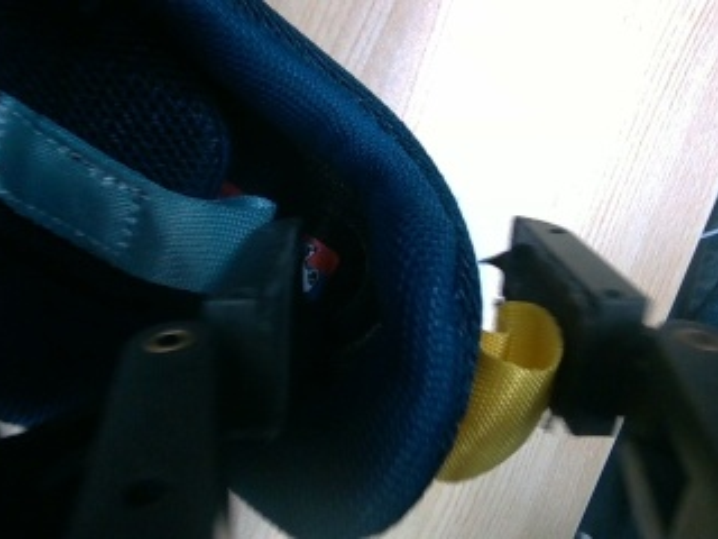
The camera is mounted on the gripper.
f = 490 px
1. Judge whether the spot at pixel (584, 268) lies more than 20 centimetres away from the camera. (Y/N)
N
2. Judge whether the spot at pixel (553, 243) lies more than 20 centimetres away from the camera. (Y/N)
N
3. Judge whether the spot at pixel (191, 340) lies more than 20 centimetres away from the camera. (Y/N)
N
